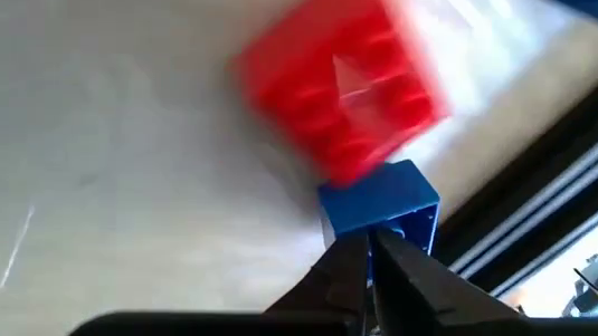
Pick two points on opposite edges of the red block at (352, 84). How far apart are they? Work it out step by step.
Physical span: about 3.8 cm
Edges: (293, 11), (402, 144)
Span in pixels = sqrt((402 - 293)^2 + (144 - 11)^2) = 172 px
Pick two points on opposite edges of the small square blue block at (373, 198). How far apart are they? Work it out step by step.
Physical span: about 3.4 cm
Edges: (319, 189), (438, 209)
Span in pixels = sqrt((438 - 319)^2 + (209 - 189)^2) = 121 px
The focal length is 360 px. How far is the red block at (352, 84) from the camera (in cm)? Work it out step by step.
Distance = focal length * physical span / span in pixels = 360 * 3.8 / 172 = 8.0 cm
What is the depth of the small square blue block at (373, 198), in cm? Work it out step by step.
Distance = focal length * physical span / span in pixels = 360 * 3.4 / 121 = 10.1 cm
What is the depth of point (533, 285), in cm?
19.7
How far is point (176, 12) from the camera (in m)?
0.069
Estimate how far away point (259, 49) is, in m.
0.076
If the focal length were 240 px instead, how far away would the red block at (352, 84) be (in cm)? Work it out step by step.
Distance = focal length * physical span / span in pixels = 240 * 3.8 / 172 = 5.3 cm
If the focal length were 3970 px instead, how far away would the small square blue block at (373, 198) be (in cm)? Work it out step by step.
Distance = focal length * physical span / span in pixels = 3970 * 3.4 / 121 = 111.6 cm
